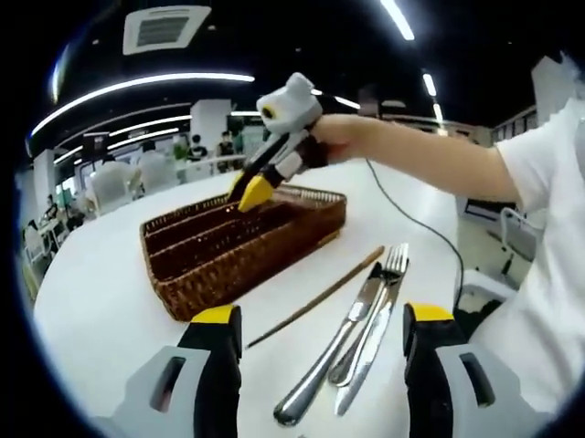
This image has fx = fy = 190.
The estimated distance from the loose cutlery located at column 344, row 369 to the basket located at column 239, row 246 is 0.16 m.
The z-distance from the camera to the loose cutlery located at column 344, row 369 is 0.12 m.
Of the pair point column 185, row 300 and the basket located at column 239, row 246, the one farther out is the basket located at column 239, row 246.
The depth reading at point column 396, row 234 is 0.32 m.
